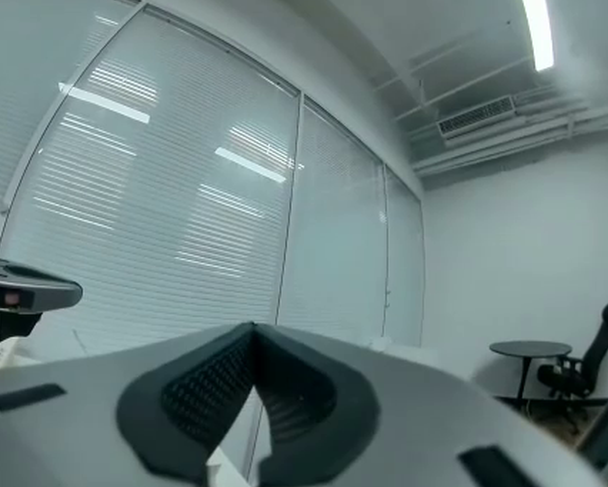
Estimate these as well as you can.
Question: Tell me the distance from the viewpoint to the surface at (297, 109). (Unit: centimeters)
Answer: 113.8 cm.

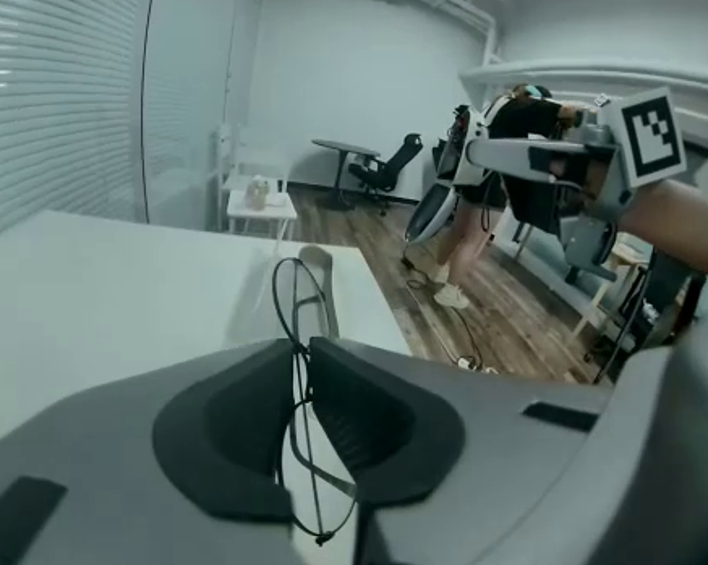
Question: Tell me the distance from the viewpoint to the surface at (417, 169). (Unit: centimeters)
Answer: 300.9 cm.

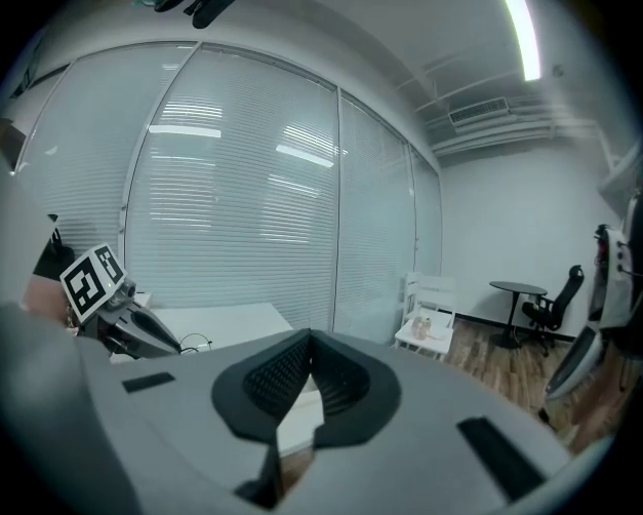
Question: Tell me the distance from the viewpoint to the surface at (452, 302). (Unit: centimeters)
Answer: 97.1 cm.

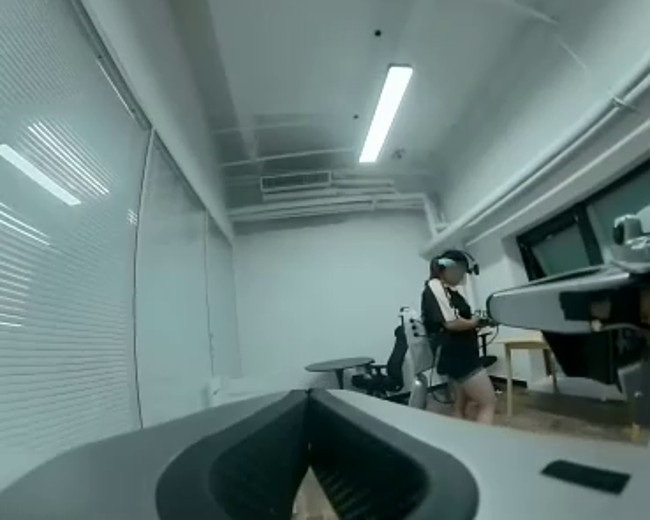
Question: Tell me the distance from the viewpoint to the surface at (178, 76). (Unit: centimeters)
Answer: 155.2 cm.

